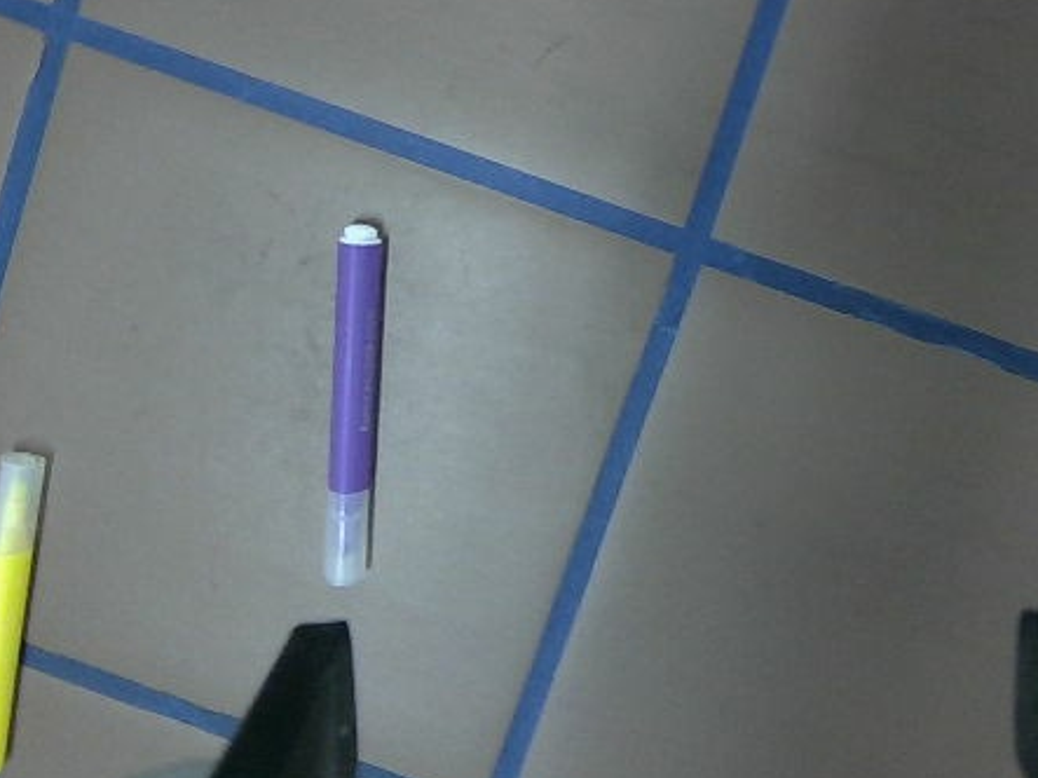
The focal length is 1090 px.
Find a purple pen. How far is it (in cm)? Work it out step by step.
Pixel: (362, 247)
Endpoints: (346, 585), (363, 227)
Apparent size = sqrt((363 - 346)^2 + (585 - 227)^2) = 358 px
Actual size: about 13.5 cm
Depth = focal length * actual size / apparent size = 1090 * 13.5 / 358 = 41.1 cm
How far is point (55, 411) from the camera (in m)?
0.41
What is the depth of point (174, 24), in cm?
39.4
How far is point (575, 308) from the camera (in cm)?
40.0
